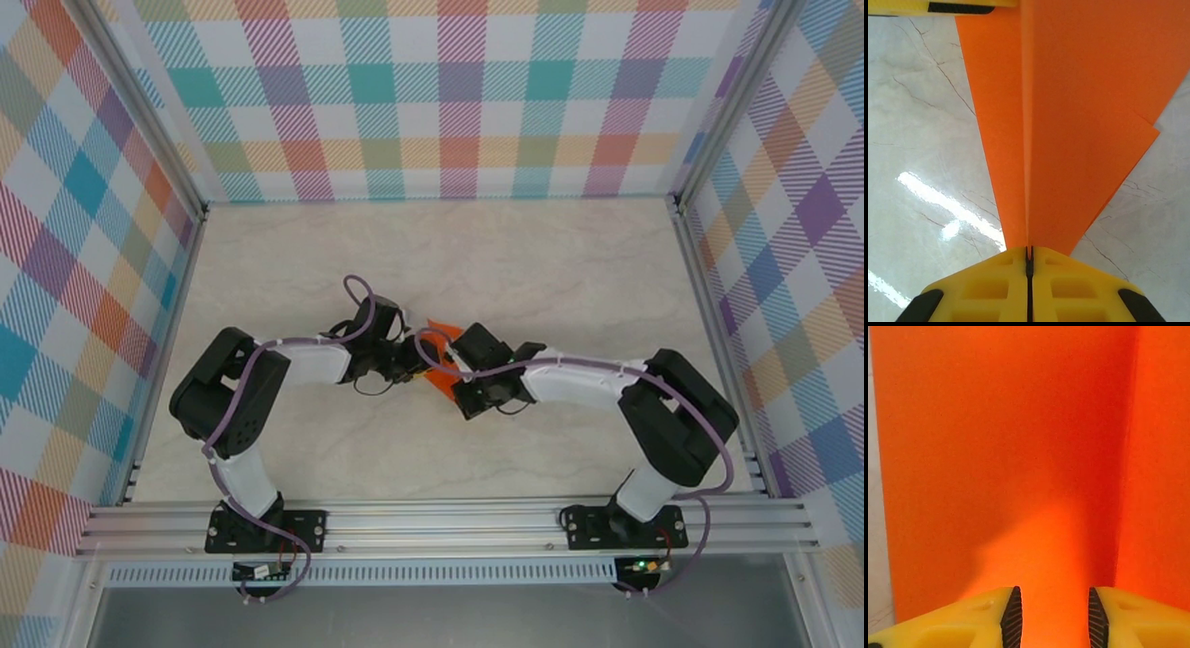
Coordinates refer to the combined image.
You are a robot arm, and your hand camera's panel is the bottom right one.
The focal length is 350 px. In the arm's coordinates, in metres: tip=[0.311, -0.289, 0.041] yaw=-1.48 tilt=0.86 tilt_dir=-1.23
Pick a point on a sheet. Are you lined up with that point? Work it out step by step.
Sheet: pixel (994, 434)
Where the gripper would land if lowered vertically: (1004, 577)
Gap right in the image: about -0.001 m
Gap up in the image: about 0.043 m
Image right, in the arm's axes = (cos(yaw), sin(yaw)) = (cos(-1.48), sin(-1.48)) = (0.091, -0.996)
Image up, in the arm's axes = (-sin(yaw), cos(yaw)) = (0.996, 0.091)
Move = gap right * image right + gap up * image up = -0.001 * (0.091, -0.996) + 0.043 * (0.996, 0.091) = (0.043, 0.005) m
Target = tip + move = (0.311, -0.289) + (0.043, 0.005) = (0.354, -0.284) m
Distance to move = sqrt(0.043^2 + 0.005^2) = 0.043 m
Lined up (within 0.02 m)? 0.043 >= 0.02, so no
